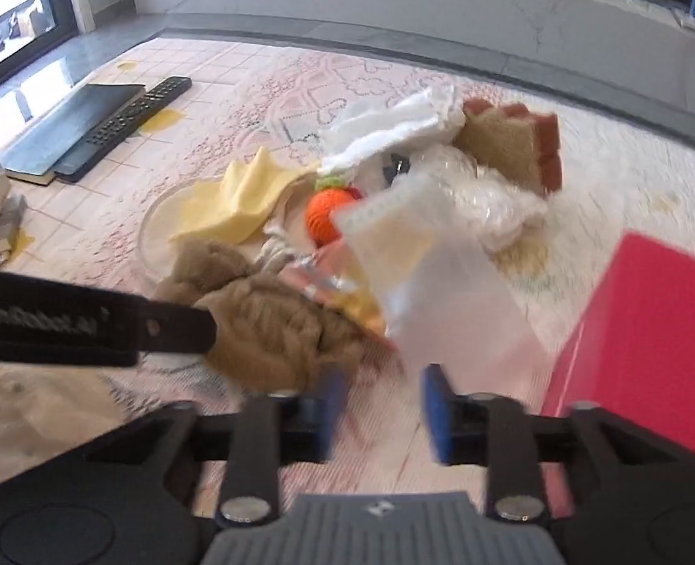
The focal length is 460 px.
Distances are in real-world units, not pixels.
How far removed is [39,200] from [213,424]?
487 mm

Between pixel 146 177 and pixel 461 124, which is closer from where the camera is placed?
pixel 461 124

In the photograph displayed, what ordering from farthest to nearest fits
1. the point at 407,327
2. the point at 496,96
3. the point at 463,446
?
the point at 496,96 → the point at 407,327 → the point at 463,446

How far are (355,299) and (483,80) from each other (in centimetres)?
136.2

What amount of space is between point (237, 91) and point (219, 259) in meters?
0.351

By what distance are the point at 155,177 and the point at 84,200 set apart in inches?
3.26

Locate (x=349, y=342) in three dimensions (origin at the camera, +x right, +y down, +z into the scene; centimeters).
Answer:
(0.1, 3.5, 27.0)

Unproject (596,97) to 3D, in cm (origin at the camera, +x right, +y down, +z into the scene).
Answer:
(82.3, -61.5, 131.6)

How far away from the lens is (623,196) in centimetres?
39.3

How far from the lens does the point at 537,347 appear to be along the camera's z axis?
0.283 metres

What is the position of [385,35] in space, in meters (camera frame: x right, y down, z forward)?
(0.134, -0.950, 1.626)

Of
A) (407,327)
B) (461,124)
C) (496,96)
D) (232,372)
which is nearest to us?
(232,372)

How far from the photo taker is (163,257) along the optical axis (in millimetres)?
360

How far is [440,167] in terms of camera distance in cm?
33.6

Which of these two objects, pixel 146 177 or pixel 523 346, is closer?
pixel 523 346

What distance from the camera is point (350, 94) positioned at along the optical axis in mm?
514

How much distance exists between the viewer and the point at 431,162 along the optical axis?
1.119 feet

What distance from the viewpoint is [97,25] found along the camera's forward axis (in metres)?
2.131

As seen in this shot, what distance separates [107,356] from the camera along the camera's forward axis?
13.1cm

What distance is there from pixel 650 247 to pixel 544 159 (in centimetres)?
14.0

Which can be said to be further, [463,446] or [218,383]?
[218,383]

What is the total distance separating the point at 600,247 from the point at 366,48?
1.461m

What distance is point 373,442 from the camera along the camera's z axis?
0.266 meters
